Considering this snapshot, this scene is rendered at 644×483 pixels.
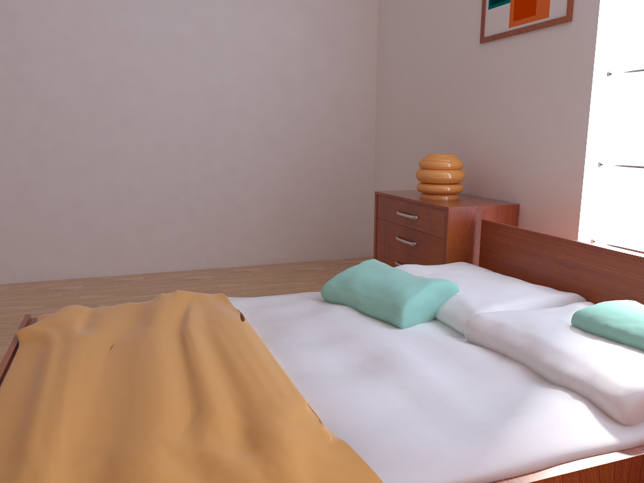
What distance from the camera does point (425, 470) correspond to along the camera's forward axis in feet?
3.58

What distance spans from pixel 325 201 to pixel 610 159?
2196 millimetres

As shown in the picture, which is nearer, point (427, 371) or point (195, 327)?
point (427, 371)

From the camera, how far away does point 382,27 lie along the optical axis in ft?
13.3

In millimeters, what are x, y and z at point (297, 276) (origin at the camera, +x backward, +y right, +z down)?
(-3825, -166, 239)

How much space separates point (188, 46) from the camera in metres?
3.71

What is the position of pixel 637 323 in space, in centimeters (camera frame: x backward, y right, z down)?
(-151, 85, 22)

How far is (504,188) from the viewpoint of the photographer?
2883 mm

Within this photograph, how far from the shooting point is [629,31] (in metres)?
2.33

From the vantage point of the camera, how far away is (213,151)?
3.89 m

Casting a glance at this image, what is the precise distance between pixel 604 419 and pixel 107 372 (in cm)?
124

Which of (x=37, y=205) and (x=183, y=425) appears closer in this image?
(x=183, y=425)

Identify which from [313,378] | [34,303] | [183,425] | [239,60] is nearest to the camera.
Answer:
[183,425]

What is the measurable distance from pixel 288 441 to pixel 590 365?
805 millimetres

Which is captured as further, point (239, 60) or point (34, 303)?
point (239, 60)

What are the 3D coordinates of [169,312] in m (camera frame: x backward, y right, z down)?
(-1.94, -0.53, 0.25)

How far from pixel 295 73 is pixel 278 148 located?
55 cm

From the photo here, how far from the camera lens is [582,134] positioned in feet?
7.80

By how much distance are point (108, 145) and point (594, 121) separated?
113 inches

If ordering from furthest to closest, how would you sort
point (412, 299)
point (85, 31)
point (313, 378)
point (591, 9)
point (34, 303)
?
point (85, 31)
point (34, 303)
point (591, 9)
point (412, 299)
point (313, 378)

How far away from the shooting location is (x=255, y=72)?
3889 millimetres

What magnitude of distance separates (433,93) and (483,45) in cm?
54

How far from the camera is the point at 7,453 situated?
44.2 inches
